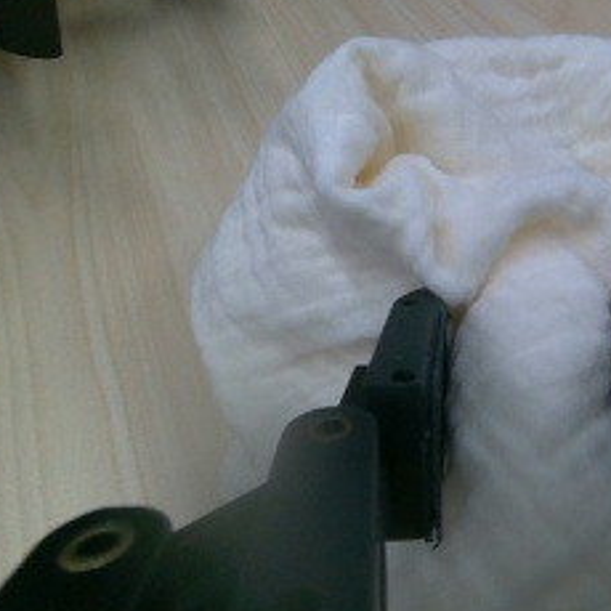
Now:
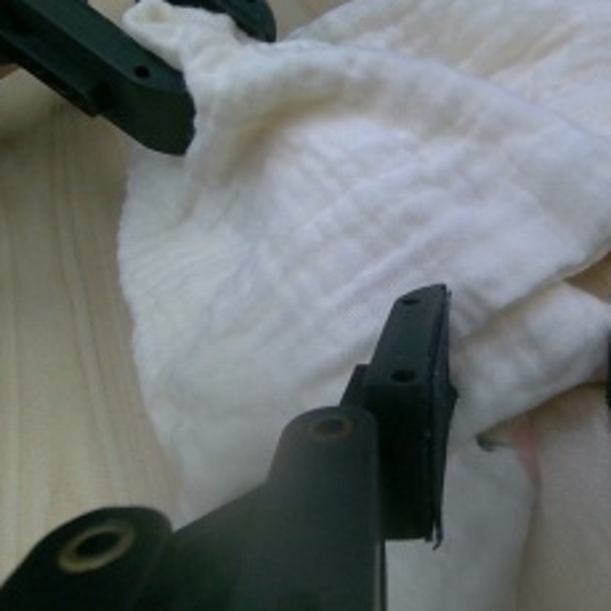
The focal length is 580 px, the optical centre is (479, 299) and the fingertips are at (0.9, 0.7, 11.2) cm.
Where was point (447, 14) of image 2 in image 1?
[596, 84]
